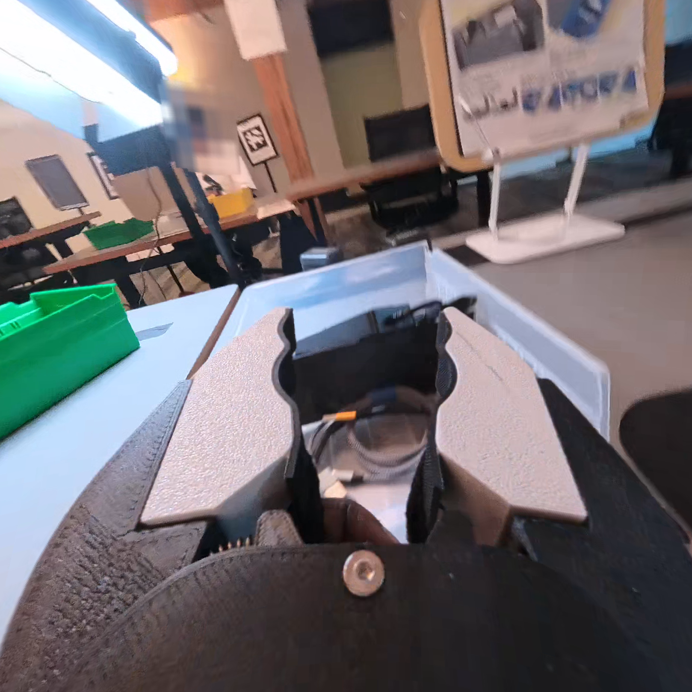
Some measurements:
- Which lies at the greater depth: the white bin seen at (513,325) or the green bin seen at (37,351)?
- the green bin
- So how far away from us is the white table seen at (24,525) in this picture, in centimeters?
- approximately 30.3 centimeters
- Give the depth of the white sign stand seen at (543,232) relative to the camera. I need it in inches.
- approximately 23.5 inches
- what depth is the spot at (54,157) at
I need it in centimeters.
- approximately 225.1 centimeters
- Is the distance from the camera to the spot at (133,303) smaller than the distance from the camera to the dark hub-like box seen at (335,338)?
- no
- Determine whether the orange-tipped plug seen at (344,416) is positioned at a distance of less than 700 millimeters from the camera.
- yes
